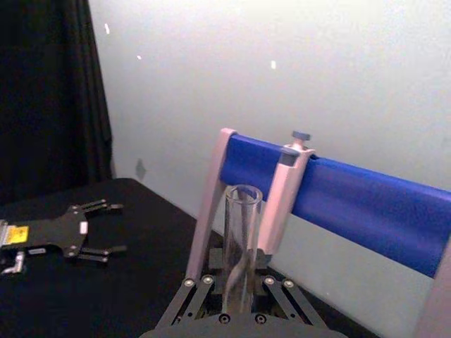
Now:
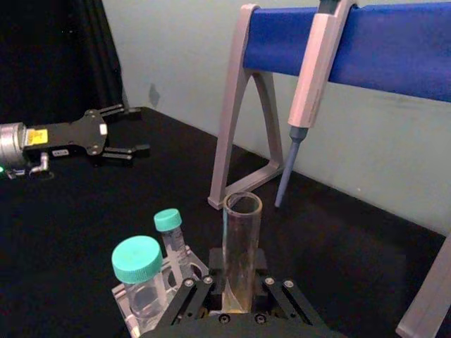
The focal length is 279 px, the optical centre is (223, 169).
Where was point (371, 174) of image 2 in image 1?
[337, 280]
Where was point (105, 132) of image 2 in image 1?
[84, 231]
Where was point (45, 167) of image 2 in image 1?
[19, 269]
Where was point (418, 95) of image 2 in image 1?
[363, 244]
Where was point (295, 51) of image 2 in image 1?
[264, 180]
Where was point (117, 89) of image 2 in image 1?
[106, 158]
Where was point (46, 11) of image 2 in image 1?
[50, 88]
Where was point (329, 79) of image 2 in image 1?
[292, 212]
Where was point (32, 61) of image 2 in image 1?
[27, 130]
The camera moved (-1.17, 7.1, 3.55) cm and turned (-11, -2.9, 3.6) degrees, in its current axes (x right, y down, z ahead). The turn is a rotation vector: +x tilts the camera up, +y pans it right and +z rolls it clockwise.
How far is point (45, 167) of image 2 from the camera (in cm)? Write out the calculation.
Same point in image 1: (19, 269)
Lens distortion: small
Corrected for the turn = (19, 269) rotated by (11, 2.9, -3.6) degrees = (54, 220)
Shift in y = 220 - 167 = 53 px
Pixels from centre = 220 - 169 = 51 px
Depth = (focal length * move down - pixels from centre * move ahead) / shift = (279 * 7.1 - 51 * 3.55) / 53 = (1980.9 - 181.05) / 53 = 1799.85 / 53 = 34.0 cm
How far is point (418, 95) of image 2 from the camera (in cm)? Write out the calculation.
Same point in image 1: (363, 244)
Lens distortion: small
Corrected for the turn = (363, 244) rotated by (11, 2.9, -3.6) degrees = (379, 181)
Shift in y = 181 - 95 = 86 px
Pixels from centre = 181 - 169 = 12 px
Depth = (focal length * move down - pixels from centre * move ahead) / shift = (279 * 7.1 - 12 * 3.55) / 86 = (1980.9 - 42.6) / 86 = 1938.3 / 86 = 22.5 cm
